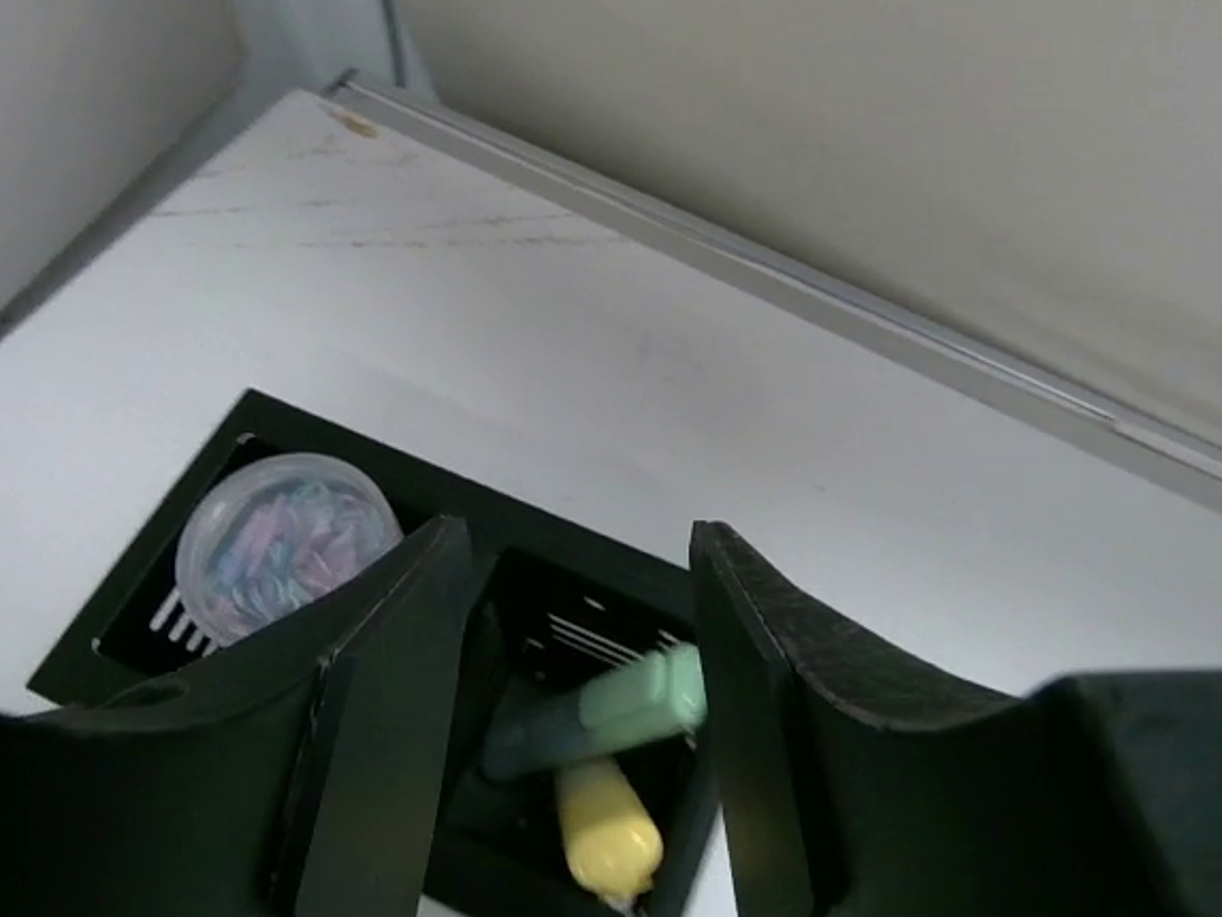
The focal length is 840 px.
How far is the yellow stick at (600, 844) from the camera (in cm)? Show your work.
Real size ≈ 2.4 cm
Opposite edges: (564, 854), (656, 829)
Apparent size = √((656 − 564)² + (854 − 829)²) = 95 px
Distance from the camera = focal length × real size ÷ apparent size = 840 × 2.4 ÷ 95 = 21.2 cm
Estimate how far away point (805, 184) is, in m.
0.45
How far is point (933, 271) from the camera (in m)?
0.45
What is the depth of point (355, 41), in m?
0.60
